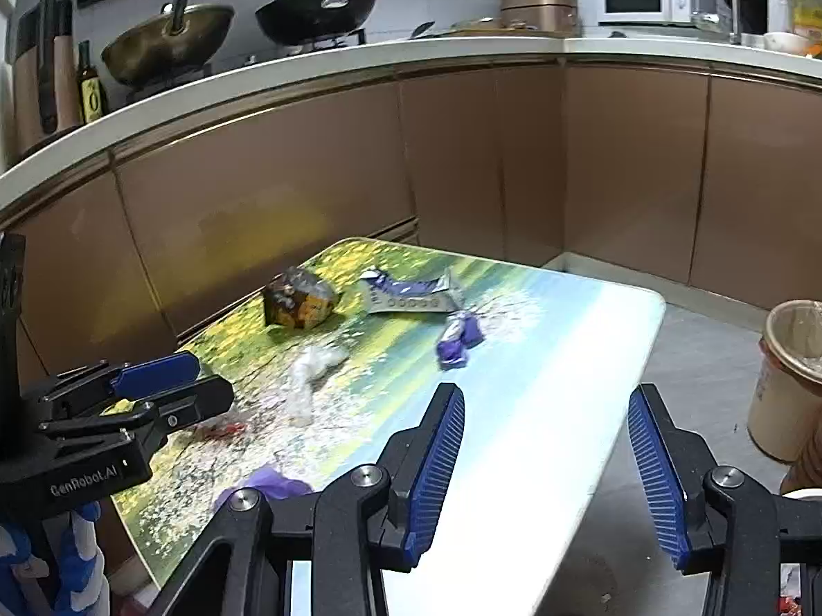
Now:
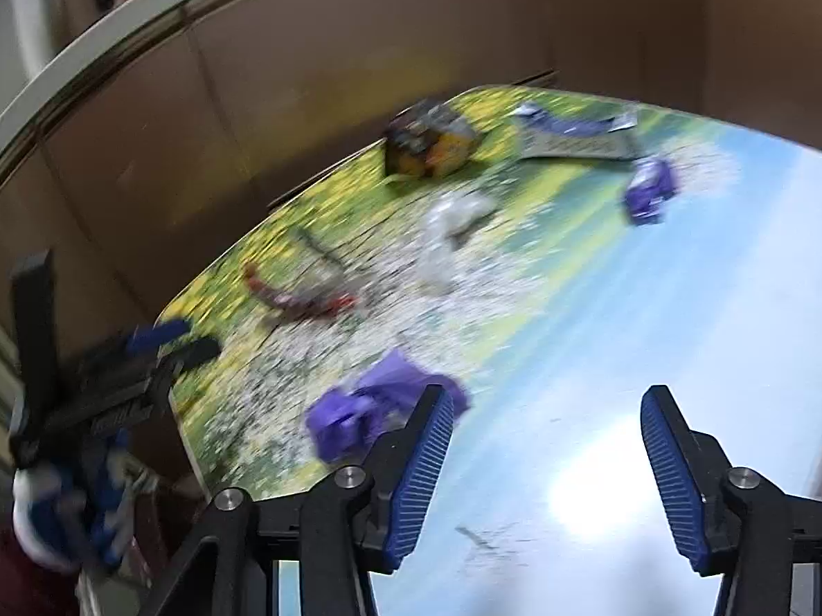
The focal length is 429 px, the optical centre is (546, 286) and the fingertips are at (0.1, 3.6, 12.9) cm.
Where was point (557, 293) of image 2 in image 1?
[381, 425]
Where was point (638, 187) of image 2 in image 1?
[446, 340]
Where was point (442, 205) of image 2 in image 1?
[305, 357]
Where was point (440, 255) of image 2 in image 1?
[302, 396]
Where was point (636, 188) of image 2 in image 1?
[444, 341]
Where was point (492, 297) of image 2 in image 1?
[337, 428]
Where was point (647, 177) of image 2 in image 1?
[454, 331]
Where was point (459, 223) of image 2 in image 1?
[316, 371]
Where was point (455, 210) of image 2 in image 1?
[313, 362]
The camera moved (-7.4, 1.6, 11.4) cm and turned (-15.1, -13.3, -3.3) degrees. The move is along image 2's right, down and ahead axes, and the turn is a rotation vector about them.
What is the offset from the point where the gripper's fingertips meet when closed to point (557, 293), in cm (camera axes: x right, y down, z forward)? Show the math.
Same point in image 1: (381, 425)
Lens distortion: too large to triangulate
Estimated depth: about 29.1 cm
Right of the camera = (x - centre x) * depth / focal length = (557 - 546) * 29.1 / 429 = 0.7 cm
Down from the camera = (y - centre y) * depth / focal length = (293 - 286) * 29.1 / 429 = 0.5 cm
Offset = (right, down, depth) - fingertips = (0.7, 0.5, 29.1) - (0.1, 3.6, 12.9) = (0.6, -3.1, 16.2) cm
Between the fingers? no
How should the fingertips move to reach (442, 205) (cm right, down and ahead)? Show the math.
Same point in image 1: (305, 357)
Lens distortion: too large to triangulate
Estimated depth: about 32.8 cm
Right of the camera: about -8.2 cm
Down from the camera: about -6.4 cm
Offset = (right, down, depth) - fingertips = (-8.2, -6.4, 32.8) - (0.1, 3.6, 12.9) = (-8.3, -10.0, 19.9) cm
Between the fingers? no
